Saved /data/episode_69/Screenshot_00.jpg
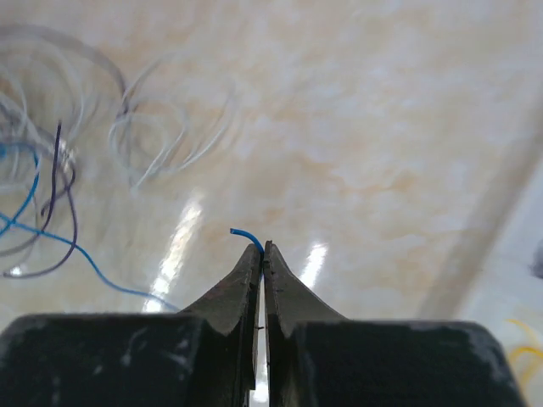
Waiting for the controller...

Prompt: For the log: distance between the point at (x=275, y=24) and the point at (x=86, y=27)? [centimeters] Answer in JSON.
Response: {"estimate_cm": 14.1}

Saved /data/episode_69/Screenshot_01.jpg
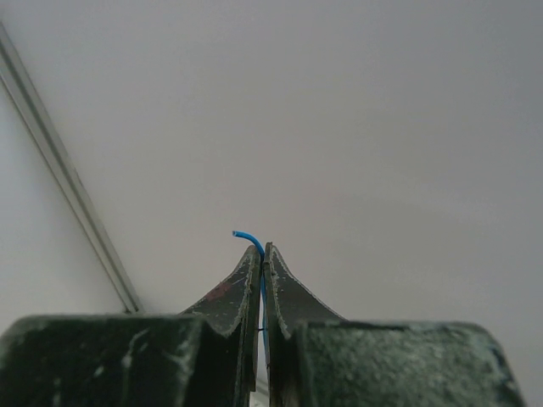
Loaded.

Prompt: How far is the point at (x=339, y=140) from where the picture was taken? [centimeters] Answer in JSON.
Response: {"estimate_cm": 37.1}

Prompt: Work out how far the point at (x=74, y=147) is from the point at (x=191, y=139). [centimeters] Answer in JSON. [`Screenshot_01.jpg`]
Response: {"estimate_cm": 25.5}

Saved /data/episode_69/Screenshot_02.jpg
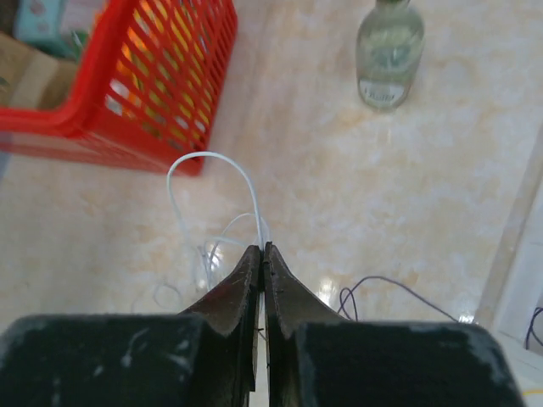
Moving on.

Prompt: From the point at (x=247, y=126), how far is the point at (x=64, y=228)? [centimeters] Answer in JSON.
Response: {"estimate_cm": 32.8}

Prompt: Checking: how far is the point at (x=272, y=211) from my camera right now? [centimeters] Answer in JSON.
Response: {"estimate_cm": 42.7}

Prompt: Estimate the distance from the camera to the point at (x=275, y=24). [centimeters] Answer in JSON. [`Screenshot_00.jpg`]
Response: {"estimate_cm": 26.1}

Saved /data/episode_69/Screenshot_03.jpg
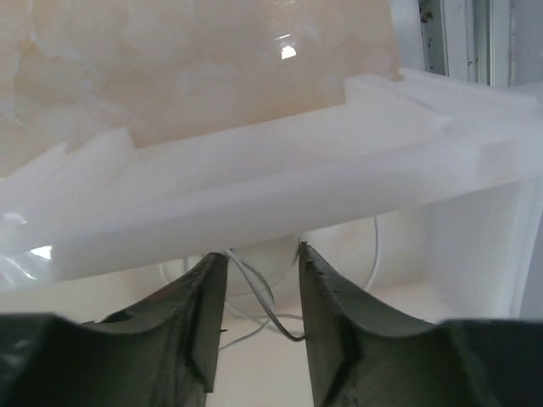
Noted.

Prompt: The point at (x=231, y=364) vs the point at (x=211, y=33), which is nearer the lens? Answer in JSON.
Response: {"estimate": "point at (x=211, y=33)"}

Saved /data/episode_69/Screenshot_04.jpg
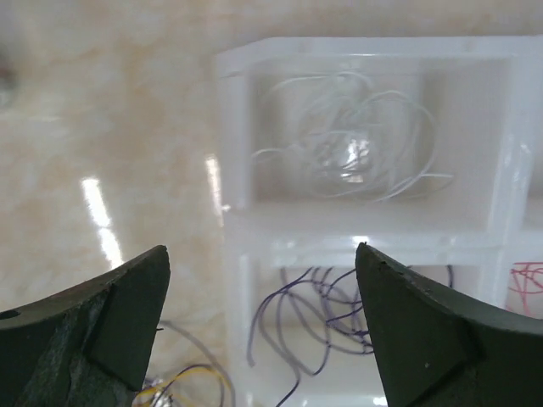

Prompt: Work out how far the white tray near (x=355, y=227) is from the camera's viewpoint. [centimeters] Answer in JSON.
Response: {"estimate_cm": 20.8}

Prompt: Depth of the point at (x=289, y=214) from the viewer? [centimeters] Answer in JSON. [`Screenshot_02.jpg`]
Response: {"estimate_cm": 42.0}

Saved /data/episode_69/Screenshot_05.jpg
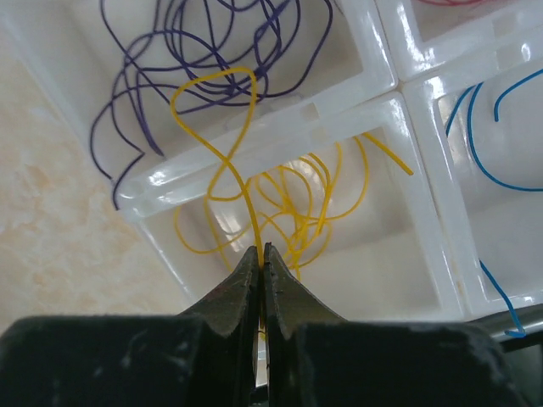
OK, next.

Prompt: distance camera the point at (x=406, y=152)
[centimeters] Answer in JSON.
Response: {"estimate_cm": 13.4}

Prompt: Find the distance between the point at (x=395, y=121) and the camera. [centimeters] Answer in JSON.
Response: {"estimate_cm": 12.9}

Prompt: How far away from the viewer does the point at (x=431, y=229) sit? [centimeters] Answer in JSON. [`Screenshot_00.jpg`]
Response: {"estimate_cm": 27.8}

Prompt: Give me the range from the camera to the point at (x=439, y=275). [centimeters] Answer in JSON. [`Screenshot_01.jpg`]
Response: {"estimate_cm": 40.3}

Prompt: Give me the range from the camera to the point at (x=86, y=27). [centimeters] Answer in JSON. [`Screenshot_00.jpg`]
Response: {"estimate_cm": 24.1}

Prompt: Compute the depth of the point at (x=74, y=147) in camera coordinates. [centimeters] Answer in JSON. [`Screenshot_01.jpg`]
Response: {"estimate_cm": 57.0}

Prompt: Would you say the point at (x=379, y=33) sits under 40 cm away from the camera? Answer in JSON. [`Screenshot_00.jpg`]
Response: {"estimate": true}

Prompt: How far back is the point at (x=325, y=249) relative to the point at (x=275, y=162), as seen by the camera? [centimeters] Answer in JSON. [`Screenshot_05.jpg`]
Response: {"estimate_cm": 10.2}

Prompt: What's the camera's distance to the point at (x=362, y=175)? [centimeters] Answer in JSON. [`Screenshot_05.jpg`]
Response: {"estimate_cm": 21.6}

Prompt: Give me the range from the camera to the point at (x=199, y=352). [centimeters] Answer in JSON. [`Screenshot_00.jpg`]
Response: {"estimate_cm": 3.1}

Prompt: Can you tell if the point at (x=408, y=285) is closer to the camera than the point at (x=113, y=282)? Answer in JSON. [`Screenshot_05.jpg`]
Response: {"estimate": true}

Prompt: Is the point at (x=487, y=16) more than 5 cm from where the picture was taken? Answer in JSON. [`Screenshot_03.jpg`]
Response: {"estimate": true}

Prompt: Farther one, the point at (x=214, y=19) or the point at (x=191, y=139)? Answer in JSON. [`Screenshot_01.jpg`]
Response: {"estimate": "point at (x=191, y=139)"}

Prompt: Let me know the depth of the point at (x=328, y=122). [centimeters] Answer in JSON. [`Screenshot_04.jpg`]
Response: {"estimate_cm": 25.9}

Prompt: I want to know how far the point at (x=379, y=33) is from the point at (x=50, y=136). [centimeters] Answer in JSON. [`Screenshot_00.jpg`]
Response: {"estimate_cm": 26.8}

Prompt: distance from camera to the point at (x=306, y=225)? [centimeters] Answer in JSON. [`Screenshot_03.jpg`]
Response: {"estimate_cm": 5.6}

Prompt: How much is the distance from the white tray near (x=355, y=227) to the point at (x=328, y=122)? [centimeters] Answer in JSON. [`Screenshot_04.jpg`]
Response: {"estimate_cm": 9.4}

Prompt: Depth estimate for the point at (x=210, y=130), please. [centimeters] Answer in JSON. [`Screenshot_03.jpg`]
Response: {"estimate_cm": 12.6}

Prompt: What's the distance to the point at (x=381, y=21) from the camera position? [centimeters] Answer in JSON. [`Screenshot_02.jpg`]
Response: {"estimate_cm": 29.1}

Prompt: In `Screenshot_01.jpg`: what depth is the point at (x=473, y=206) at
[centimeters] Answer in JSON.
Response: {"estimate_cm": 34.5}

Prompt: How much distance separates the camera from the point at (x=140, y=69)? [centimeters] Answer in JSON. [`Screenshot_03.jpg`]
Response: {"estimate_cm": 11.3}

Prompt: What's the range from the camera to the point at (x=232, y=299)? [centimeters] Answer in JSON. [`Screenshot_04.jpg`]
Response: {"estimate_cm": 26.4}

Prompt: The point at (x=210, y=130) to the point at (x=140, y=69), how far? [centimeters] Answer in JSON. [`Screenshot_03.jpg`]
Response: {"estimate_cm": 3.1}

